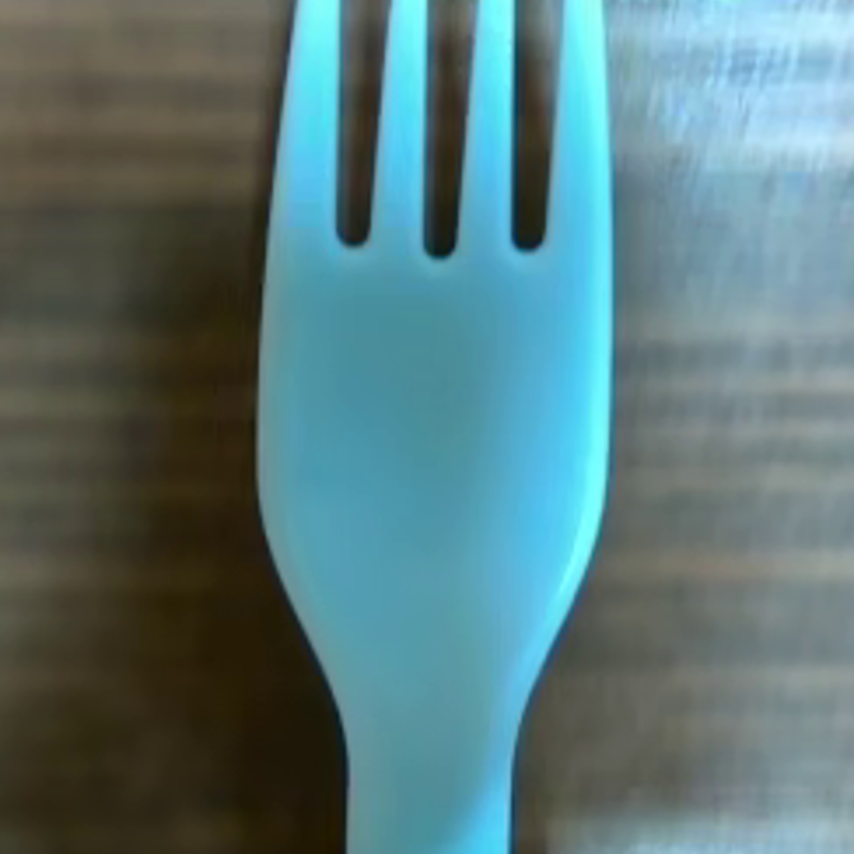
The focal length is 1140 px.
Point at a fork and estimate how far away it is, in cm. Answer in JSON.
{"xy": [439, 358], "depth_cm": 8.0}
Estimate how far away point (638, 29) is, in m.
0.079
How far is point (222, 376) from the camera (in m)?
0.086
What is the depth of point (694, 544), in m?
0.089
